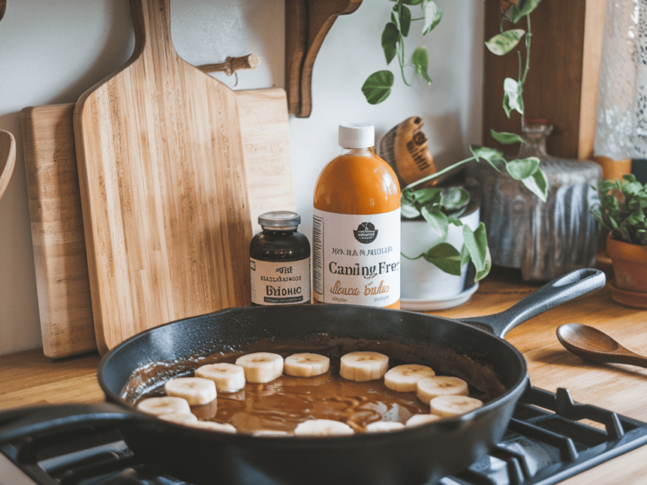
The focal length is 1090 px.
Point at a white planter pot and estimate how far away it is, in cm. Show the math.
Location: (423, 269)
Endpoints: (420, 299), (435, 231)
Size in the image = √((435 − 420)² + (299 − 231)²) = 70 px
Physical size ≈ 7.8 cm
Distance from the camera = focal length × physical size ÷ size in the image = 1090 × 7.8 ÷ 70 = 121.5 cm
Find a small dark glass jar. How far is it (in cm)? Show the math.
Location: (280, 261)
Endpoints: (280, 211), (280, 304)
Size in the image = 304 − 211 = 93 px
Physical size ≈ 9.4 cm
Distance from the camera = focal length × physical size ÷ size in the image = 1090 × 9.4 ÷ 93 = 110.2 cm
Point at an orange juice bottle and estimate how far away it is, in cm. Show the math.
Location: (358, 226)
Endpoints: (356, 122), (359, 304)
Size in the image = √((359 − 356)² + (304 − 122)²) = 182 px
Physical size ≈ 17.9 cm
Distance from the camera = focal length × physical size ÷ size in the image = 1090 × 17.9 ÷ 182 = 107.2 cm
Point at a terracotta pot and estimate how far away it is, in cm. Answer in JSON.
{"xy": [644, 267], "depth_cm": 123.0}
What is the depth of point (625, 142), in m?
1.34
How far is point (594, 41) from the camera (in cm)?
133.7
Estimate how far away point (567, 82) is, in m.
1.35
